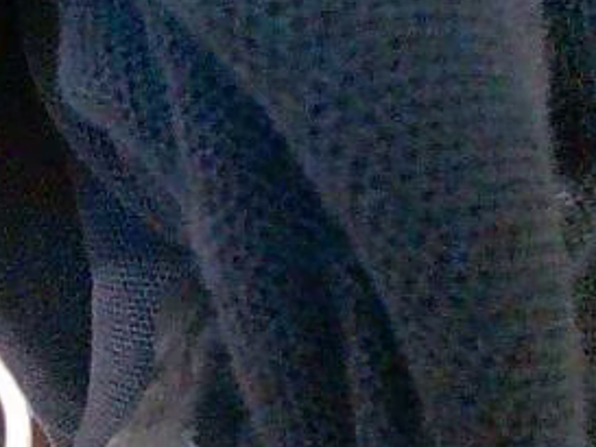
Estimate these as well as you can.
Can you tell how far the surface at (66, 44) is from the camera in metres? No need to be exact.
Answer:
About 0.07 meters.
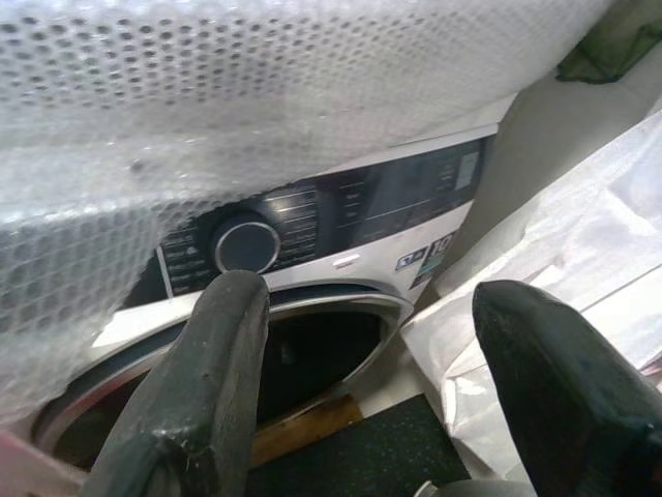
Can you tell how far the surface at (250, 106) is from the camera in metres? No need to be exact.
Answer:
About 0.21 meters.
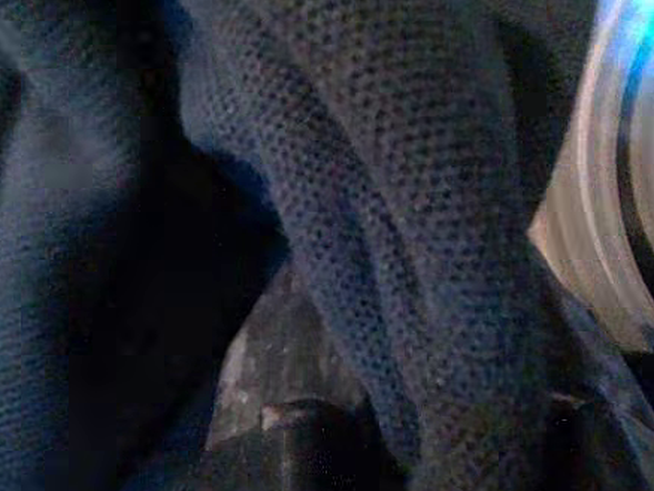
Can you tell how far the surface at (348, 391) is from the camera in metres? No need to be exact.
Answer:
About 0.06 meters.
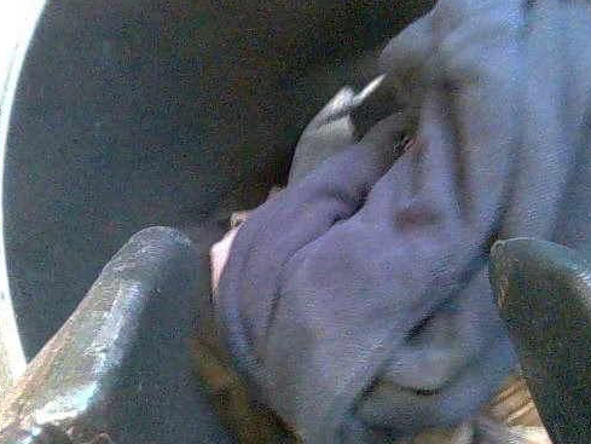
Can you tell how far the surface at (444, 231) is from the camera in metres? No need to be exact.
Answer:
About 0.14 meters.
